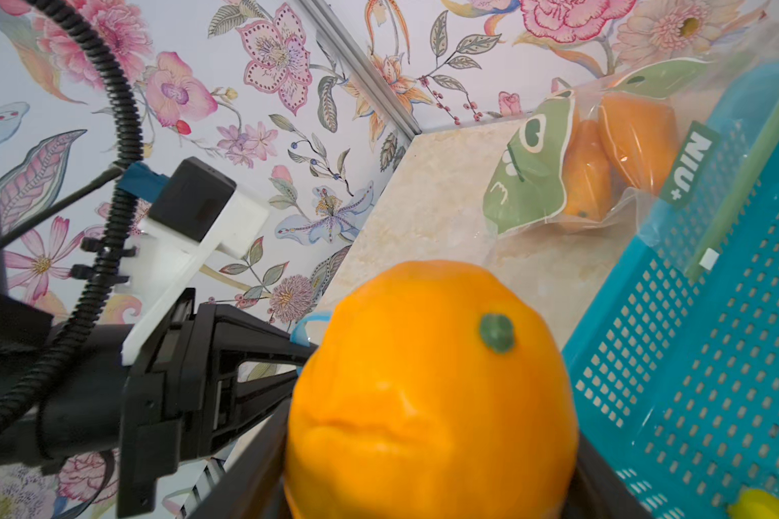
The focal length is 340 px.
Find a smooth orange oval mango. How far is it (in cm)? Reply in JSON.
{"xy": [429, 413], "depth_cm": 6.1}
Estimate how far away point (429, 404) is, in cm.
6.2
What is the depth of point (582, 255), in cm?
39.8
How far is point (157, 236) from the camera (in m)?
0.16
